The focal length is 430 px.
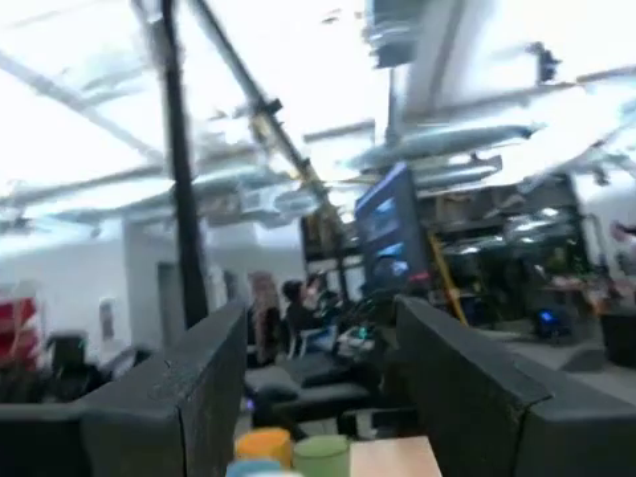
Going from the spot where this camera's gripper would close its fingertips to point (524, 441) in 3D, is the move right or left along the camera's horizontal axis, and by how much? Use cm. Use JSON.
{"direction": "right", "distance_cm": 2.6}

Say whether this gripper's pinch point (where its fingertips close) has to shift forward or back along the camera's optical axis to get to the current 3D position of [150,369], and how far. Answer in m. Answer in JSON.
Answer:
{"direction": "back", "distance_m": 0.042}

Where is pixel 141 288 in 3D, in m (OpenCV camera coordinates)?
(-2.057, 0.577, 4.866)

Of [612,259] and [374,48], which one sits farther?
[612,259]

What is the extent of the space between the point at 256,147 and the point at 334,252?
1.611 meters

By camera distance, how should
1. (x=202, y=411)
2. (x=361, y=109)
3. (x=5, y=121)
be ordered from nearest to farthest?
(x=202, y=411) < (x=5, y=121) < (x=361, y=109)

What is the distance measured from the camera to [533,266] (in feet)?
17.612

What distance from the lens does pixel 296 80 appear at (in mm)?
3889

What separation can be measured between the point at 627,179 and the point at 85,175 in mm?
5890

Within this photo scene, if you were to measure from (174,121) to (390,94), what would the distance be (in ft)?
12.156

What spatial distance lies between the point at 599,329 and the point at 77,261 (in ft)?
18.968

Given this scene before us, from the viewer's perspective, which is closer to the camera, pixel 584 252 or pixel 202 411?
pixel 202 411

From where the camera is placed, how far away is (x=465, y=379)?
7.6cm

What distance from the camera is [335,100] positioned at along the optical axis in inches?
166.95

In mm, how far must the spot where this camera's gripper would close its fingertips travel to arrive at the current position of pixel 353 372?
1145

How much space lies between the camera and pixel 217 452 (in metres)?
0.078

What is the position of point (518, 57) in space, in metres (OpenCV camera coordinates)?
(1.793, -1.624, 3.998)

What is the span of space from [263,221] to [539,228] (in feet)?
11.104

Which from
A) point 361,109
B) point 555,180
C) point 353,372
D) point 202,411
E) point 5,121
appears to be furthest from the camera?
point 555,180

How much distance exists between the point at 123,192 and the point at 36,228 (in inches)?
40.82

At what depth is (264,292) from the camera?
17.345 feet

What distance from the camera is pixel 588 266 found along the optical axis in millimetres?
5131

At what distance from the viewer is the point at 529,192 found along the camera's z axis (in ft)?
18.060

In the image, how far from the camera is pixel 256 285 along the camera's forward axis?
528.7 cm

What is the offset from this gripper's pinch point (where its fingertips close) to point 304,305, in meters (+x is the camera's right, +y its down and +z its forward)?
(-0.182, 0.790, 5.112)

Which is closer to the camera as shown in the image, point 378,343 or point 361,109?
point 378,343

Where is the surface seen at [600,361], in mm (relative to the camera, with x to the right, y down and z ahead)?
(2911, 1268, 4624)
